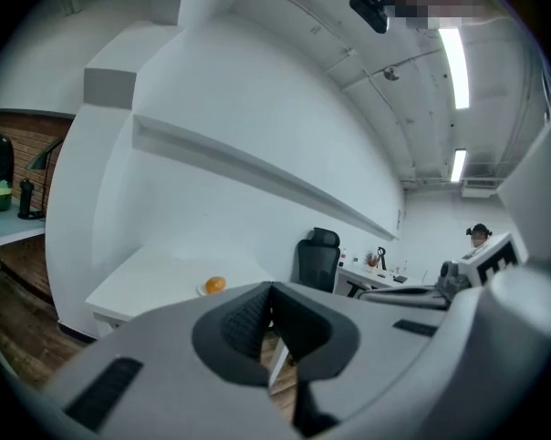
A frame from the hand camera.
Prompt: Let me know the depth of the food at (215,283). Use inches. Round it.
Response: 18 inches

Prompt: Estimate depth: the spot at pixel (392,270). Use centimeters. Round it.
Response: 288 centimeters

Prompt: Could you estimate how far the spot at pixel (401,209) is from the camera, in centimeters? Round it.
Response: 315 centimeters

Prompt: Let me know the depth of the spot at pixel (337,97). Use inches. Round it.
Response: 49 inches

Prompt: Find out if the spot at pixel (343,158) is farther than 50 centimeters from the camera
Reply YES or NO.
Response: YES

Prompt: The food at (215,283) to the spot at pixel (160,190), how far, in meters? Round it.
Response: 0.63 meters

